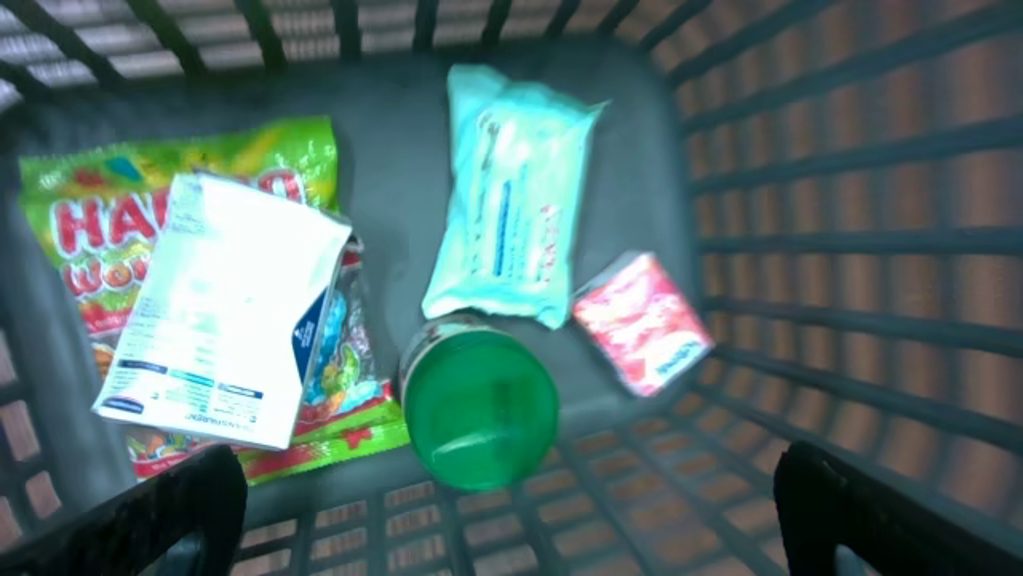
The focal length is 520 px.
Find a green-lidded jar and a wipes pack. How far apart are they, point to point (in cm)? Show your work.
Green-lidded jar: pixel (481, 407), depth: about 21.3 cm
Wipes pack: pixel (520, 125), depth: about 26.3 cm
Difference in the image plane: about 13.2 cm
Depth difference = 26.3 - 21.3 = 5.0 cm
Distance = sqrt(difference in the image plane^2 + depth difference^2) = sqrt(13.2^2 + 5.0^2) = 14.1 cm
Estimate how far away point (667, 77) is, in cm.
30.3
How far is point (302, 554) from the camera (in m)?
0.243
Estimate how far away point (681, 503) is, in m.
0.238
